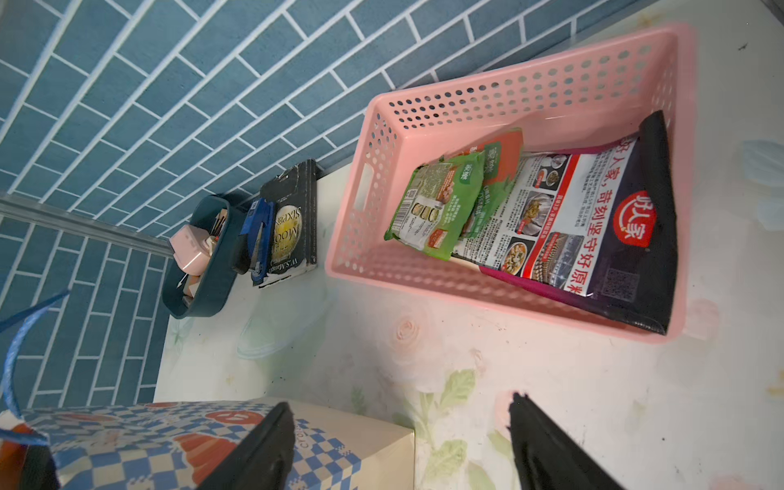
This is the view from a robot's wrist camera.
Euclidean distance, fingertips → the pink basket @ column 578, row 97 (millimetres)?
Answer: 369 mm from the fingertips.
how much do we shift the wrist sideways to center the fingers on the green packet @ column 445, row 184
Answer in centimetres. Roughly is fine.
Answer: Probably 6 cm to the right.
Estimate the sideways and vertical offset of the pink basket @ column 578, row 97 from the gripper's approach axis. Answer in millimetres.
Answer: Move 204 mm to the right and 96 mm up.
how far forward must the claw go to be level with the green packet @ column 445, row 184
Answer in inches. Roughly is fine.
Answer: About 11 in, forward only.
